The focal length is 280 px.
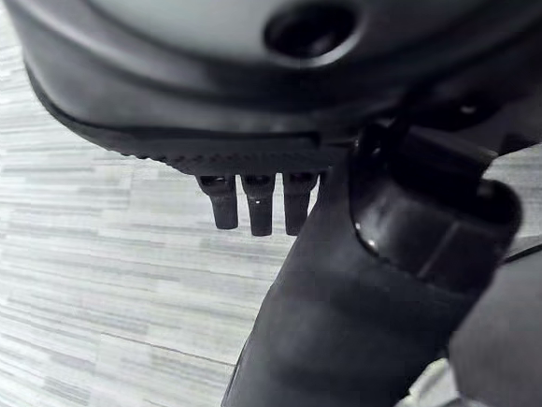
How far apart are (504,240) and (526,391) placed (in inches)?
8.23

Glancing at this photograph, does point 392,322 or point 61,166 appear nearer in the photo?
point 392,322

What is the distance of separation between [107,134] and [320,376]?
0.303 feet

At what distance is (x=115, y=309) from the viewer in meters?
0.76

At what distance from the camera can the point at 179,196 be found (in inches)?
30.08

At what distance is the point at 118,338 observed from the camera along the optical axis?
73.8 centimetres

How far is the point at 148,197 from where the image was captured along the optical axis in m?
0.80

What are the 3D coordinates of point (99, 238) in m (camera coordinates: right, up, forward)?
(-0.484, -0.099, 0.823)

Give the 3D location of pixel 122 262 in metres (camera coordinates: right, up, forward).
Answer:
(-0.399, -0.161, 0.782)

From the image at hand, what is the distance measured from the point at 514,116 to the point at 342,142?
0.126ft

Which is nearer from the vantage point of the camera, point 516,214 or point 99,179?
point 516,214

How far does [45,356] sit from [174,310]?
427mm

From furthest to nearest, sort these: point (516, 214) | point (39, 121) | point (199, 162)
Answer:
point (39, 121) → point (199, 162) → point (516, 214)

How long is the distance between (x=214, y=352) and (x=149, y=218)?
38.3 cm

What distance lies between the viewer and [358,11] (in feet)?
0.14

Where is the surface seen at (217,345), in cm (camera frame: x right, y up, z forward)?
(-12.3, -33.1, 65.6)

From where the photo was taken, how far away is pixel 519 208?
0.06 metres

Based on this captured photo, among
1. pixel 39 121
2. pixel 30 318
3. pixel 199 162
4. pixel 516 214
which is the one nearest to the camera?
pixel 516 214

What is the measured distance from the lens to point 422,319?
7.3 centimetres

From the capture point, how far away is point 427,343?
0.253ft

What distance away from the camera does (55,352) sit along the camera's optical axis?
0.79 m

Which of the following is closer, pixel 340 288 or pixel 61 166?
pixel 340 288
